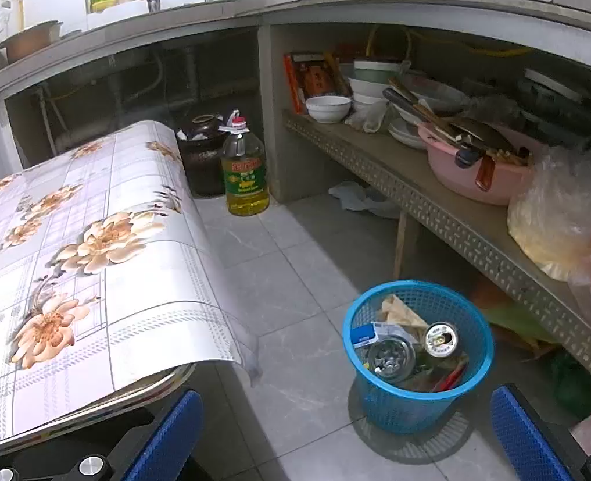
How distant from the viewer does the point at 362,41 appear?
1077 mm

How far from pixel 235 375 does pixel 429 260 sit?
2.009 ft

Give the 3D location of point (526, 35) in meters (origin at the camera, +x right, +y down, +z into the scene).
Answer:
(0.230, -0.234, 0.279)

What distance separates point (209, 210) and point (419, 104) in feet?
2.989

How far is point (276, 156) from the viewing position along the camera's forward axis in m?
1.216

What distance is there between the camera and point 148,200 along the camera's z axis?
1.333ft

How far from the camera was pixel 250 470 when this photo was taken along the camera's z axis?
560 millimetres

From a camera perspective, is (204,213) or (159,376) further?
(204,213)

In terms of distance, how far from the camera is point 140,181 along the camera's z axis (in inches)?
18.19

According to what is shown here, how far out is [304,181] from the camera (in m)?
1.309

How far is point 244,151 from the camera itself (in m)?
1.175

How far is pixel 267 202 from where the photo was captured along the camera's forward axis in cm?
130.5

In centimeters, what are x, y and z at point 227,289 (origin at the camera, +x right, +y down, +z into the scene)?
(-6.3, 4.4, 32.5)

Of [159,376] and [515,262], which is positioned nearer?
[159,376]

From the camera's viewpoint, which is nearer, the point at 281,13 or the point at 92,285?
the point at 92,285

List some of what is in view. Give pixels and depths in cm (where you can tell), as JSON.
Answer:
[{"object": "blue mesh wastebasket", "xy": [418, 357]}, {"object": "blue-and-white packet", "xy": [368, 332], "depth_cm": 52.7}, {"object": "upright drink can", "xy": [441, 340], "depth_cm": 52.7}, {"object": "dark jar", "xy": [203, 154], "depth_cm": 130.5}, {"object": "yellow oil bottle", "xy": [243, 171], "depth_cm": 120.8}, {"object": "low shelf", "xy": [455, 235], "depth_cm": 54.5}]

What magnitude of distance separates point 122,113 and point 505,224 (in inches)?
59.62

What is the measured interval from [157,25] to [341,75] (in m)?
0.664
